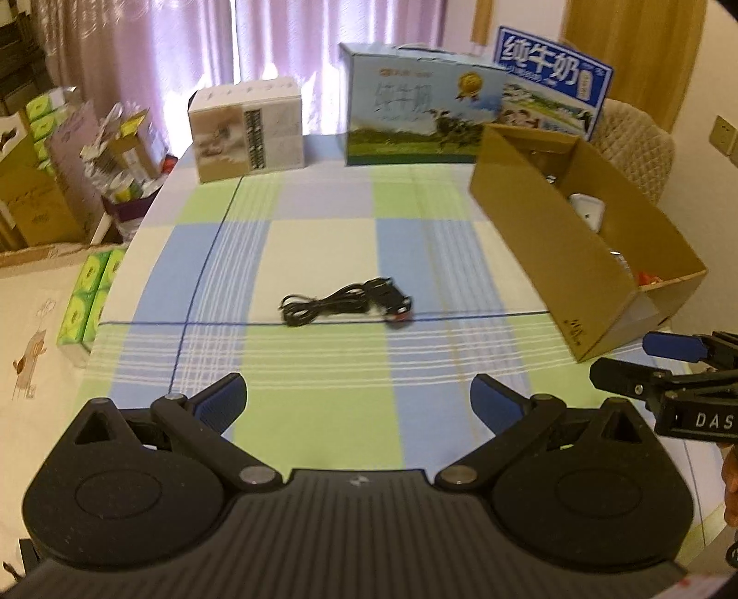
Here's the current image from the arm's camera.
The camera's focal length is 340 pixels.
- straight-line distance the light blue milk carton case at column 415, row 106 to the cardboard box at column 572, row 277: 360 mm
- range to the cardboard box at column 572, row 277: 332 mm
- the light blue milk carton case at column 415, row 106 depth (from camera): 496 mm
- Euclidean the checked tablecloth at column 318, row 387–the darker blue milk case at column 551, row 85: 633 mm
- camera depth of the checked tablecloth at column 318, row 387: 313 mm
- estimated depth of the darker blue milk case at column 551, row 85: 475 mm
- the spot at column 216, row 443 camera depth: 69 mm
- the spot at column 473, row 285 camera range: 407 mm
